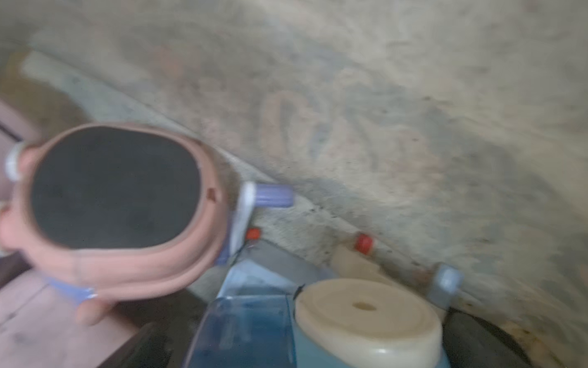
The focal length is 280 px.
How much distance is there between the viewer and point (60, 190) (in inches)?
3.67

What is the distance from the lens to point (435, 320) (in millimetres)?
87

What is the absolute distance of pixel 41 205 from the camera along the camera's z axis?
9.0 centimetres

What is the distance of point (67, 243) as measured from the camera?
0.089 meters

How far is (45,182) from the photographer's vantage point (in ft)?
0.305

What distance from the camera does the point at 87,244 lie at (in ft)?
0.297

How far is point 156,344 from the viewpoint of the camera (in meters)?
0.085
